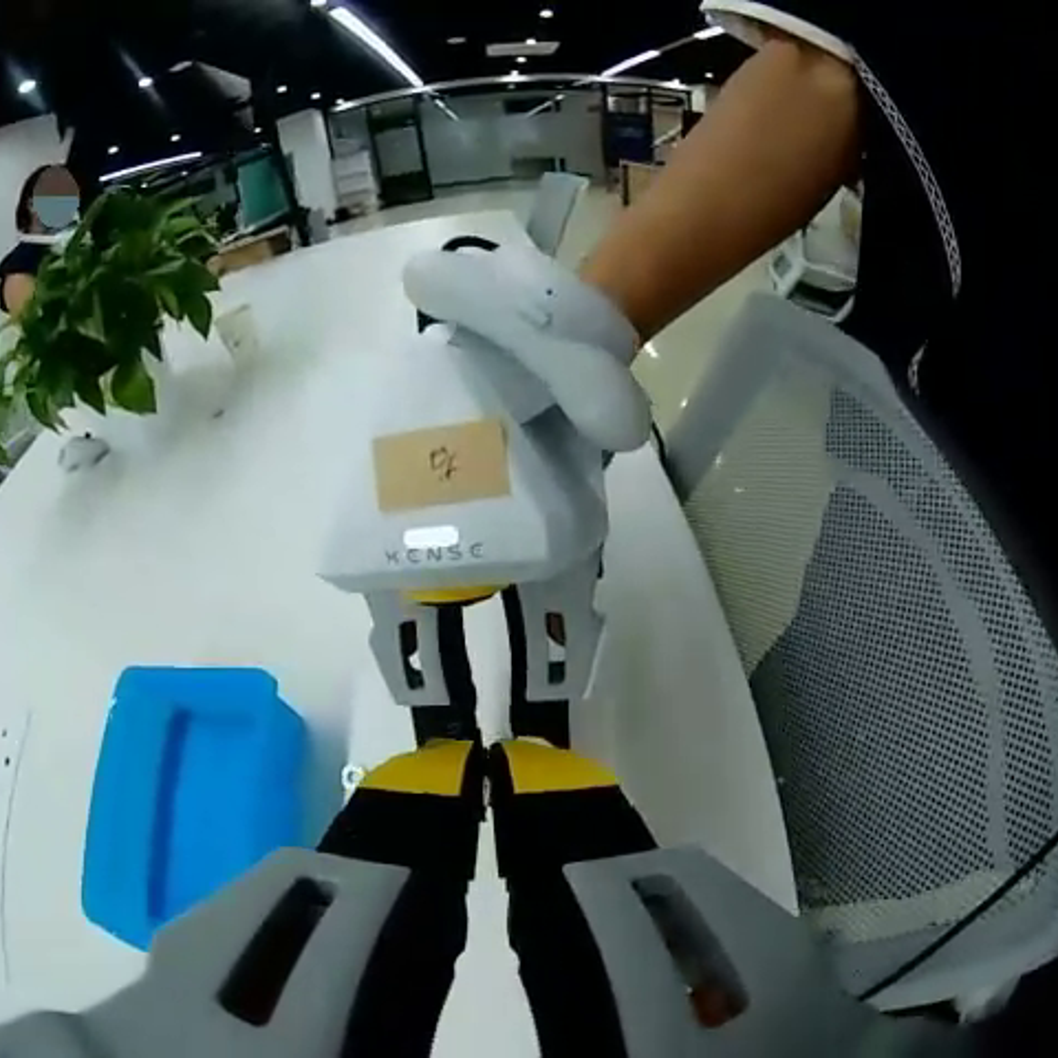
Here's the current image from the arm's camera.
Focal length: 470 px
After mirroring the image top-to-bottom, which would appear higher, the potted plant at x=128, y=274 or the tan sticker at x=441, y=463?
the tan sticker
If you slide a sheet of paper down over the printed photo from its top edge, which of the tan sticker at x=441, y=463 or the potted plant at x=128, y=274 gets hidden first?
the potted plant
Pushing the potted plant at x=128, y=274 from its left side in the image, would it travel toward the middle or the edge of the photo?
the middle
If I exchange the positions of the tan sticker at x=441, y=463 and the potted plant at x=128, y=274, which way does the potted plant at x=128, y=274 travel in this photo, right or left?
right
